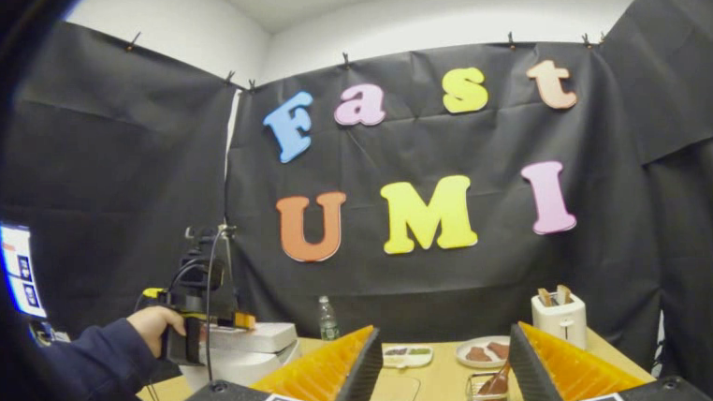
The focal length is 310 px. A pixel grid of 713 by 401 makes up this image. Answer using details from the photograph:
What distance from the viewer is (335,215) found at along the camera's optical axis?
3.999ft

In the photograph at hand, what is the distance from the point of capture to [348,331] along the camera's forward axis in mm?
1089

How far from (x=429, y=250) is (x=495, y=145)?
21.04 inches

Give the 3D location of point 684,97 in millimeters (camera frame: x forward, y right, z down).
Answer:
(452, 983, -409)

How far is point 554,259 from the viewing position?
2.855ft

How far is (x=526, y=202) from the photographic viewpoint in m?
0.955

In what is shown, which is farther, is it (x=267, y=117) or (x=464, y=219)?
(x=267, y=117)

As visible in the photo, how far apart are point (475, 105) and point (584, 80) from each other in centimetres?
54.5

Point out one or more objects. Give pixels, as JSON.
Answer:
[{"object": "cooker", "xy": [243, 356]}]

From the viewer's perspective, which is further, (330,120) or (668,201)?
(330,120)

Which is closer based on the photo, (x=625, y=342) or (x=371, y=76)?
(x=625, y=342)

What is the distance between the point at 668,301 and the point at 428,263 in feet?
3.192

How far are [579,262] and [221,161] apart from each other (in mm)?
1619

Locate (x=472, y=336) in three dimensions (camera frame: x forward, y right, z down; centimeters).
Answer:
(92.8, 38.9, 56.6)

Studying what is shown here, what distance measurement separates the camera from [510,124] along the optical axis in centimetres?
106.5

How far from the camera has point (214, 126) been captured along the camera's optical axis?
1380 mm

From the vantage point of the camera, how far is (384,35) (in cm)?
159.4

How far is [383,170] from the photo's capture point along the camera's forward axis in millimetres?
1213
